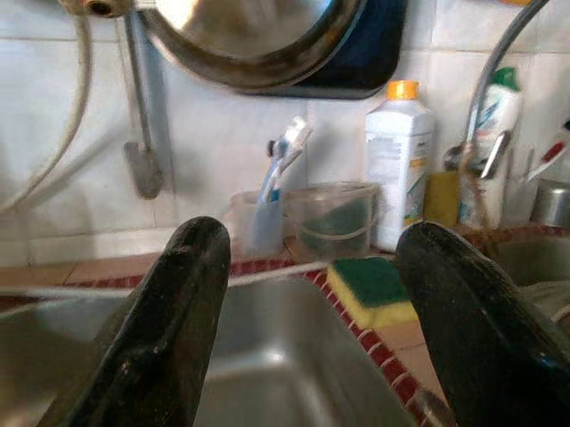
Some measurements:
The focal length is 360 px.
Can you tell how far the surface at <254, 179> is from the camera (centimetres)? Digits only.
52.2
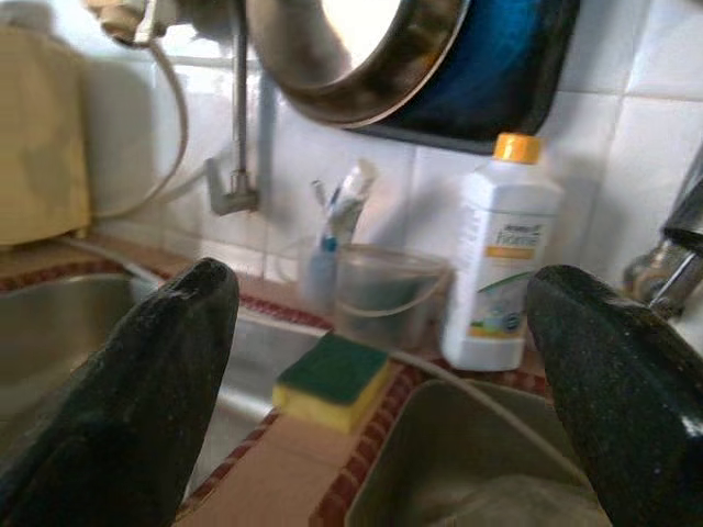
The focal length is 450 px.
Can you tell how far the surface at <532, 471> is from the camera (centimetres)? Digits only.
42.2
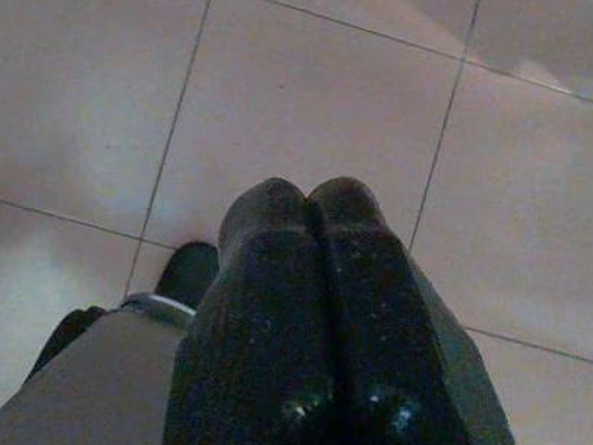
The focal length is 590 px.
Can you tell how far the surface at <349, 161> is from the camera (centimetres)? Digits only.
67.3
